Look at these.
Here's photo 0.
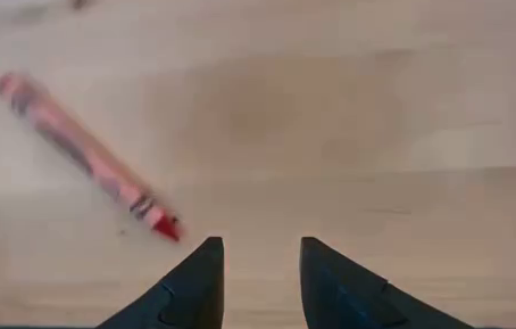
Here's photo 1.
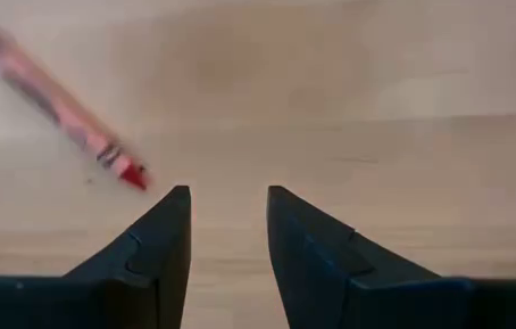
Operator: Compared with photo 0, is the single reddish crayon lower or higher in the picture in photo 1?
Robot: higher
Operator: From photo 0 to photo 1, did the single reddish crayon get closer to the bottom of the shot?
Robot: no
